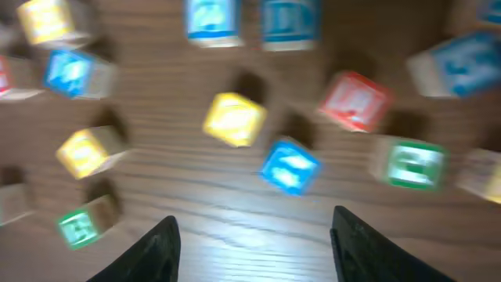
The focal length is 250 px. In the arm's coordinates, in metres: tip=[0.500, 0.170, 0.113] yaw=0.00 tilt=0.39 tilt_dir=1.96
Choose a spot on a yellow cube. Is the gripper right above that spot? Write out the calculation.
Yellow cube: pixel (233, 120)
Spot straight below the gripper: (267, 180)
Gap right in the image ≈ -0.024 m
Gap up in the image ≈ 0.042 m
Image right, in the arm's axes = (cos(yaw), sin(yaw)) = (cos(0.00), sin(0.00)) = (1.000, 0.000)
Image up, in the arm's axes = (-sin(yaw), cos(yaw)) = (0.000, 1.000)
Move = gap right × image right + gap up × image up = -0.024 × (1.000, 0.000) + 0.042 × (0.000, 1.000) = (-0.024, 0.042) m
New position = tip + move = (0.500, 0.170) + (-0.024, 0.042) = (0.476, 0.212) m
Distance to move = √((-0.024)² + 0.042²) = 0.048 m
Lined up (within 0.02 m)? 0.048 ≥ 0.02, so no
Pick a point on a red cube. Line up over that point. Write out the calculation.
Red cube: pixel (354, 103)
Spot straight below the gripper: (267, 180)
Gap right in the image ≈ 0.056 m
Gap up in the image ≈ 0.053 m
Image right, in the arm's axes = (cos(yaw), sin(yaw)) = (cos(0.00), sin(0.00)) = (1.000, 0.000)
Image up, in the arm's axes = (-sin(yaw), cos(yaw)) = (0.000, 1.000)
Move = gap right × image right + gap up × image up = 0.056 × (1.000, 0.000) + 0.053 × (0.000, 1.000) = (0.056, 0.053) m
New position = tip + move = (0.500, 0.170) + (0.056, 0.053) = (0.556, 0.223) m
Distance to move = √(0.056² + 0.053²) = 0.077 m
Lined up before the move (within 0.02 m)? 0.077 ≥ 0.02, so no
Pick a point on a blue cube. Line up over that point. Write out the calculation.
Blue cube: pixel (290, 166)
Spot straight below the gripper: (267, 180)
Gap right in the image ≈ 0.015 m
Gap up in the image ≈ 0.010 m
Image right, in the arm's axes = (cos(yaw), sin(yaw)) = (cos(0.00), sin(0.00)) = (1.000, 0.000)
Image up, in the arm's axes = (-sin(yaw), cos(yaw)) = (0.000, 1.000)
Move = gap right × image right + gap up × image up = 0.015 × (1.000, 0.000) + 0.010 × (0.000, 1.000) = (0.015, 0.010) m
New position = tip + move = (0.500, 0.170) + (0.015, 0.010) = (0.515, 0.180) m
Distance to move = √(0.015² + 0.010²) = 0.018 m
Lined up before the move (within 0.02 m)? 0.018 < 0.02, so yes
